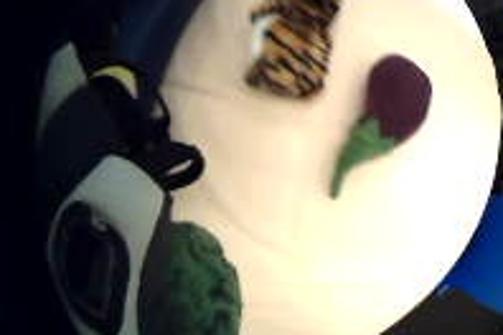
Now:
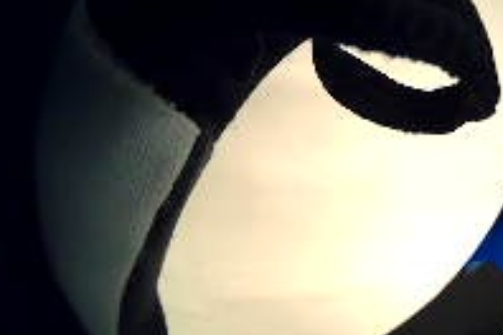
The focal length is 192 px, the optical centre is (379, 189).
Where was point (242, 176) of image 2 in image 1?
[336, 209]
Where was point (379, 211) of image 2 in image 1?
[399, 238]
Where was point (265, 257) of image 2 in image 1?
[336, 259]
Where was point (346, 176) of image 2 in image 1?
[387, 217]
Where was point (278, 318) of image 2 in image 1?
[328, 305]
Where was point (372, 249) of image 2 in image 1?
[392, 260]
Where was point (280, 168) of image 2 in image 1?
[357, 209]
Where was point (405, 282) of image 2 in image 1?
[405, 284]
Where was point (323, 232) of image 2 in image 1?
[371, 246]
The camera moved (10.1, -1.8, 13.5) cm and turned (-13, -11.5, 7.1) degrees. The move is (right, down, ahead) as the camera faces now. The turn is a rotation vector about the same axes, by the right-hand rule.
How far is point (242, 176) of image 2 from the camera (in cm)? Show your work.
Match in image 1: (336, 209)
Lens distortion: too large to triangulate
Depth ~ 12.9 cm
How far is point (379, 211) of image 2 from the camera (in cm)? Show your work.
Match in image 1: (399, 238)
Lens distortion: small
With the camera's turn undone = (399, 238) rotated by (13, 11.5, -7.1) degrees = (442, 189)
Parallax in x = 442 - 379 = 63 px
Pixels from centre = 442 - 379 = 63 px
Depth = (focal length * move right - pixels from centre * move ahead) / parallax = (192 * 10.1 - 63 * 13.5) / 63 = (1939.2 - 850.5) / 63 = 1088.7 / 63 = 17.3 cm
